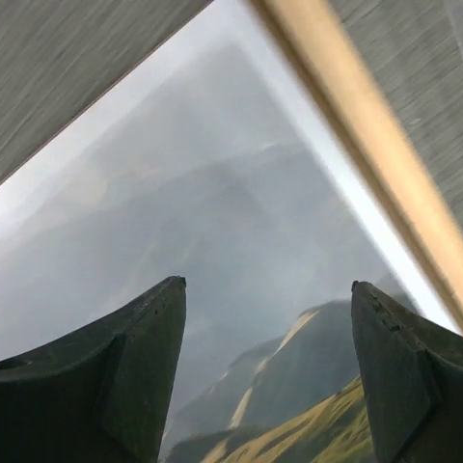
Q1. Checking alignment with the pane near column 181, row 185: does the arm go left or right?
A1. left

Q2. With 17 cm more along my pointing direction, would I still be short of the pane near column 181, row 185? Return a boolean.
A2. false

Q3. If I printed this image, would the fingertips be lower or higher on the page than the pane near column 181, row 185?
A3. lower

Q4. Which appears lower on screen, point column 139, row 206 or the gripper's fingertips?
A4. the gripper's fingertips

